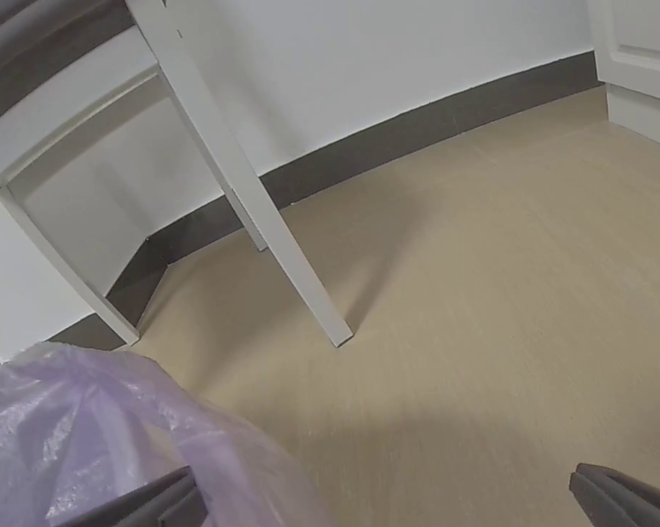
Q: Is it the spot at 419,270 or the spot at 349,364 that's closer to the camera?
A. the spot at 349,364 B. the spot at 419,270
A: A
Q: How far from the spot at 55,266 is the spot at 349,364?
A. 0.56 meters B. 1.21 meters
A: A
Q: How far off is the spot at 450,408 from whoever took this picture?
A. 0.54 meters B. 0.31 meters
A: B
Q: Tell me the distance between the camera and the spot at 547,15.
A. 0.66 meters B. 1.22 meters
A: A
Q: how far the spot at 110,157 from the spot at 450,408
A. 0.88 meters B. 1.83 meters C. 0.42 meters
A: A
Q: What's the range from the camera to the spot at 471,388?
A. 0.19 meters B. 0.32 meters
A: B
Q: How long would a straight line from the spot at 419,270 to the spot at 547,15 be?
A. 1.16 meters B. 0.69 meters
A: B
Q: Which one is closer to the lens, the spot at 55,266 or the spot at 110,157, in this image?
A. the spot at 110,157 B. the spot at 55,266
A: B
